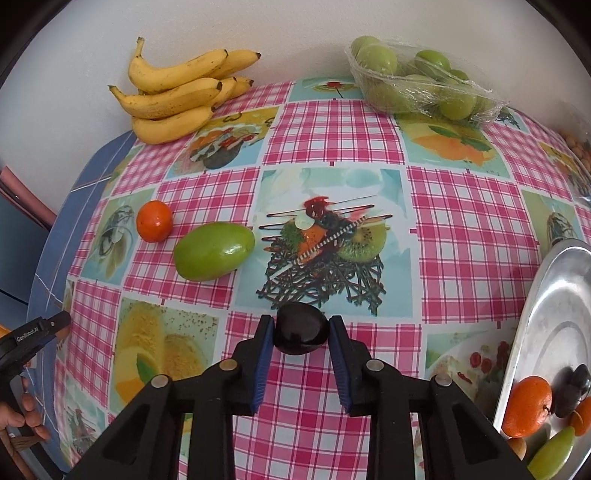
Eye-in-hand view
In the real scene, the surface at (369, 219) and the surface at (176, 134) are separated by 27 cm, point to point.
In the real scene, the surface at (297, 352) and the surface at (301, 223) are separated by 9 cm, point to point.
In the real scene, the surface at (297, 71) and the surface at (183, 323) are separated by 36 cm, point to point.
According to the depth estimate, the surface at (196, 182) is 21 cm from the camera.
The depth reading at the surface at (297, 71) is 28 cm.
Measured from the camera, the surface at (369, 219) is 16 cm away.
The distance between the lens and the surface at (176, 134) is 26 cm.
